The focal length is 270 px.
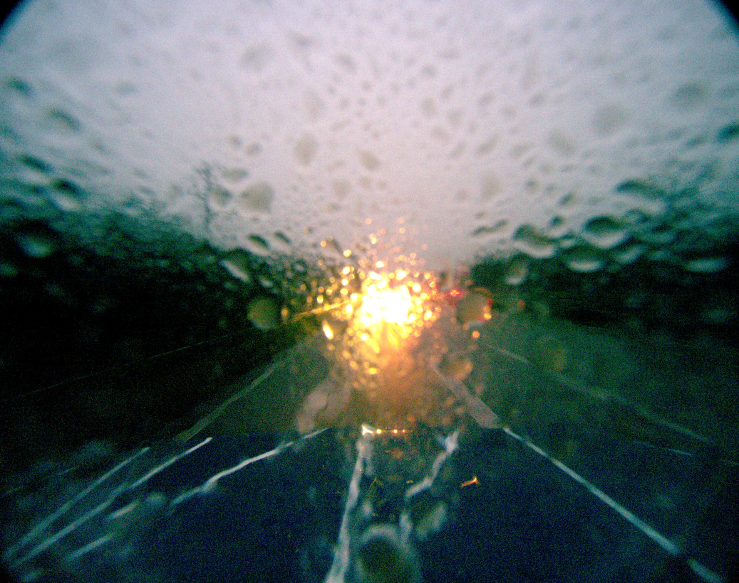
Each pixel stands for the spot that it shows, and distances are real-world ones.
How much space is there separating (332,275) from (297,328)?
47.7m

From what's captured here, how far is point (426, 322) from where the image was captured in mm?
14185

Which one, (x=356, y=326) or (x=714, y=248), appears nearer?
(x=356, y=326)

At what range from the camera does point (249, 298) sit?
22.2 m

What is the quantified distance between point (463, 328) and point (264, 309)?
56.2ft

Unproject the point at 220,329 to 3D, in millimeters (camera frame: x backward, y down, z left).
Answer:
(-16089, 2322, 9020)

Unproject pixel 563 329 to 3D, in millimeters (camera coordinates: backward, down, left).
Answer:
(-10123, 1428, -7314)

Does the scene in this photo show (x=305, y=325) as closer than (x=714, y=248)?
Yes

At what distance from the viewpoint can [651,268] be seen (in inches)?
1366

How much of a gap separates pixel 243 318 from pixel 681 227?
209 ft

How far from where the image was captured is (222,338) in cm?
1562

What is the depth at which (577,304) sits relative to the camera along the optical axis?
13.9 meters

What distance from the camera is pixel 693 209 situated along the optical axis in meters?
40.6

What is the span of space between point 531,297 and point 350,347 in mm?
13885

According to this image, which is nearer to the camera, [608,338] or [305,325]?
[608,338]

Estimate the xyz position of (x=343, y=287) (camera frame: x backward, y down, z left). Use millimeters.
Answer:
(-59923, -825, 6121)

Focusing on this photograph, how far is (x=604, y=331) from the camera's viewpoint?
9725 mm

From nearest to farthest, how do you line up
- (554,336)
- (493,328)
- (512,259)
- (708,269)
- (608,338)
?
(608,338)
(554,336)
(493,328)
(708,269)
(512,259)

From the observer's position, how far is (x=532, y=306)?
1621 centimetres

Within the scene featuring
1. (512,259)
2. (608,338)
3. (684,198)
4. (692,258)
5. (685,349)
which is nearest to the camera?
(685,349)

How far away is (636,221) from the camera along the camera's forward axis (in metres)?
58.2

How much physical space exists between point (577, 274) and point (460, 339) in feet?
161

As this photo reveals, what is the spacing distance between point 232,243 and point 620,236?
79.5 m
